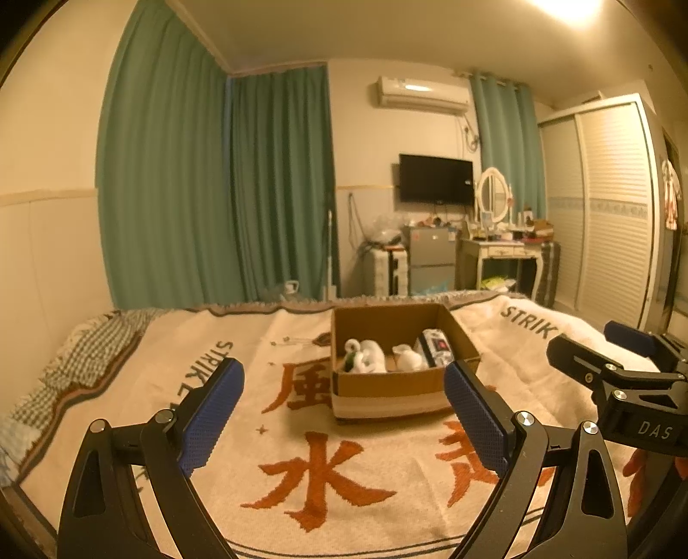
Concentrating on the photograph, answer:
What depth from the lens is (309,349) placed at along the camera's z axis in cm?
54.9

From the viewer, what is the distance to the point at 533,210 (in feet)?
6.823

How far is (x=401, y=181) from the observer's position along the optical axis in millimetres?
2049

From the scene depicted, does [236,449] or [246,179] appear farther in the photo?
[246,179]

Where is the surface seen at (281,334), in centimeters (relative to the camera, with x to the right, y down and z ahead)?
(-13.9, 10.5, 60.4)

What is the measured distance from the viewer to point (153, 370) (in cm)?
39.5

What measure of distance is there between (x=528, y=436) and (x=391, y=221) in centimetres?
213.8

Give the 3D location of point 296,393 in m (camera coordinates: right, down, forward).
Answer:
(-0.074, 0.176, 0.421)

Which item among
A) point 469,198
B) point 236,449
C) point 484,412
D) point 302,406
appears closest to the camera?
point 484,412

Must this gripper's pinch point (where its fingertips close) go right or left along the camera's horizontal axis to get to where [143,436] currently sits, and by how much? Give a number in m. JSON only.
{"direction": "left", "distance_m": 0.063}

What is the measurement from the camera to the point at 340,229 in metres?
2.210

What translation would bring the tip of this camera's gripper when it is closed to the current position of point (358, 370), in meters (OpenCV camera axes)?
(0.024, 0.076, 0.222)

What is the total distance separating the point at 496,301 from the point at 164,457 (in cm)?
77.8

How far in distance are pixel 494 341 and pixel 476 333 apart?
0.061m

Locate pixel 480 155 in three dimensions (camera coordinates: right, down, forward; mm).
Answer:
(1319, -1256, 2015)

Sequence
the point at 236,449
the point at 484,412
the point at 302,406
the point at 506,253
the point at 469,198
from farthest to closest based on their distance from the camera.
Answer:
1. the point at 469,198
2. the point at 506,253
3. the point at 302,406
4. the point at 236,449
5. the point at 484,412

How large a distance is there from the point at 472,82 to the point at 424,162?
113.8 cm

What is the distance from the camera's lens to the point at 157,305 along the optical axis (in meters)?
1.059

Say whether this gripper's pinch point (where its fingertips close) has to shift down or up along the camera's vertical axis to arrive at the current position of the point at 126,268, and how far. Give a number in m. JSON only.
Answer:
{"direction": "up", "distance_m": 0.121}

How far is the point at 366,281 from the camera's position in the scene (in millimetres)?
2164

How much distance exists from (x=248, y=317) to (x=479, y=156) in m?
2.433

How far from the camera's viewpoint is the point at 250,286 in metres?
2.280

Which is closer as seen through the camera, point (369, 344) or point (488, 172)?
point (369, 344)

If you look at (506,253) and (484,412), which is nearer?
(484,412)

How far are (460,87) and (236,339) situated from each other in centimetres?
262.0

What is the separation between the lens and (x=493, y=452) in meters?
0.065

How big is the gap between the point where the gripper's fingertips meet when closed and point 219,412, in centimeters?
6.5
